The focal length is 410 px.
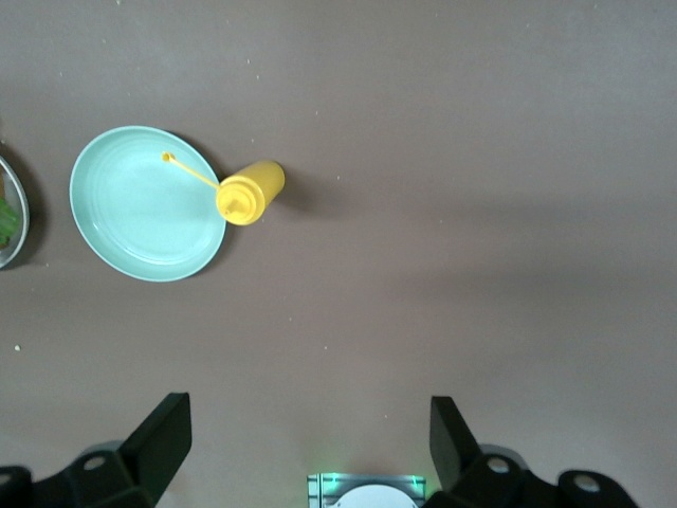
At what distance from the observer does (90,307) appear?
0.591m

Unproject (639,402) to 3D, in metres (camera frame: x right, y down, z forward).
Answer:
(0.447, 0.220, 0.608)

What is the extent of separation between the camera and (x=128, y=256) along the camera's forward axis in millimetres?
549

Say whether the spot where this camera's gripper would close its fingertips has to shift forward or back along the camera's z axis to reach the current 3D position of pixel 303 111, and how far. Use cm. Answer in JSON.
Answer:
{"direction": "forward", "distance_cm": 32.7}

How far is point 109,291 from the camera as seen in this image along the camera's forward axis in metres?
0.581

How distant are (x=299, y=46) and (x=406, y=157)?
179 mm

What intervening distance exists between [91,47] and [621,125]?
634mm

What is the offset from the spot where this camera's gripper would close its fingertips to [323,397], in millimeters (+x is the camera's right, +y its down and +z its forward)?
(-17, 157, 463)

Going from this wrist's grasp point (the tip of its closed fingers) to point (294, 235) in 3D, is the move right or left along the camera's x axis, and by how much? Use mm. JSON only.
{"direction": "left", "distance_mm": 51}

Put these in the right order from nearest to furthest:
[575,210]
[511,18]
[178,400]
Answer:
1. [178,400]
2. [511,18]
3. [575,210]

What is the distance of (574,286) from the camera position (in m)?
0.551

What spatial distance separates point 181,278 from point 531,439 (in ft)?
1.903

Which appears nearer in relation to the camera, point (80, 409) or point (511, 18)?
point (511, 18)

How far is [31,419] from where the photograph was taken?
66.1 centimetres

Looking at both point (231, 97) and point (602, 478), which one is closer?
point (602, 478)

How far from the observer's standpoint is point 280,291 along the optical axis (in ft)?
1.872

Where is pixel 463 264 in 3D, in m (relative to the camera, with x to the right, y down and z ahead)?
(0.164, 0.011, 0.547)

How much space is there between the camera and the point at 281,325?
0.588 m

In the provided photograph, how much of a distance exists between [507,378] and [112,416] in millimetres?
621

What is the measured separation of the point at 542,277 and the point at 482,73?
275 millimetres

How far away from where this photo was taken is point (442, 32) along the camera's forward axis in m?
0.457

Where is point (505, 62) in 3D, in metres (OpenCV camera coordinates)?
(0.188, -0.221, 0.465)

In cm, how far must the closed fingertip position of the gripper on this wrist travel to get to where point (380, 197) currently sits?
38.7

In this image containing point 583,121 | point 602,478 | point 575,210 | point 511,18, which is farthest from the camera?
point 575,210

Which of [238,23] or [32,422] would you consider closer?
[238,23]

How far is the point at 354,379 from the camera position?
61.4 centimetres

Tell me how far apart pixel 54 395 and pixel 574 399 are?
31.79 inches
